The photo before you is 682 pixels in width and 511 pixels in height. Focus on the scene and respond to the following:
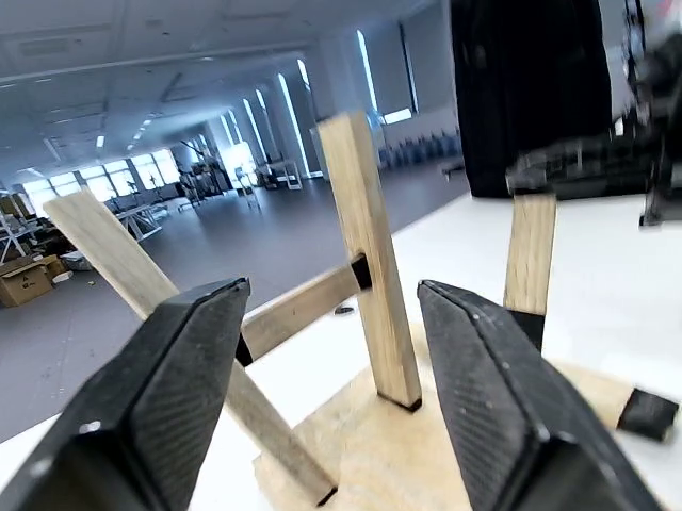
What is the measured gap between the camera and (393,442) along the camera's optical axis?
225 millimetres

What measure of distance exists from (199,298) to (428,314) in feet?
0.199

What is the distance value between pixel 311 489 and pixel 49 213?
19.2 centimetres

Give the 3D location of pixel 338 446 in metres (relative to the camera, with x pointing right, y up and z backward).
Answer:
(-0.001, -0.124, -0.230)

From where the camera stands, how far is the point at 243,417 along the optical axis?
6.73 inches

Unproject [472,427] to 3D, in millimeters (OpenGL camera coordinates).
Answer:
(27, -31, -65)

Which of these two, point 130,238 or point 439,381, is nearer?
point 439,381

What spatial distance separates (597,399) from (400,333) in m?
0.155

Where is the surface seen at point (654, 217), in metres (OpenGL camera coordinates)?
(0.180, 0.031, -0.184)

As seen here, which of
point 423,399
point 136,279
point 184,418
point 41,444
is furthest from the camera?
point 423,399

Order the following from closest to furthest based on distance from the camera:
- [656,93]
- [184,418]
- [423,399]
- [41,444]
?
[41,444], [184,418], [656,93], [423,399]

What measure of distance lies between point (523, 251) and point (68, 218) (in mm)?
239

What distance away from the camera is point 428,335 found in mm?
93

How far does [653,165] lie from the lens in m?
0.175

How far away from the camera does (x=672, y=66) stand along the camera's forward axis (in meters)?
0.176

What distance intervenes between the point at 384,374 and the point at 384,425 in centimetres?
3.6

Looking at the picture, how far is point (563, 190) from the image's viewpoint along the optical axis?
0.200 m

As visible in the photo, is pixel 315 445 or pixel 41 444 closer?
pixel 41 444

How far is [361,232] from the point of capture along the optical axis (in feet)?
0.769

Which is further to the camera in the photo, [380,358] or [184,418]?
[380,358]

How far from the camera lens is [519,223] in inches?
8.23

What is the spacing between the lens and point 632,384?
0.781 feet

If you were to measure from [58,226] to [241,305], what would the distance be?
0.313 ft
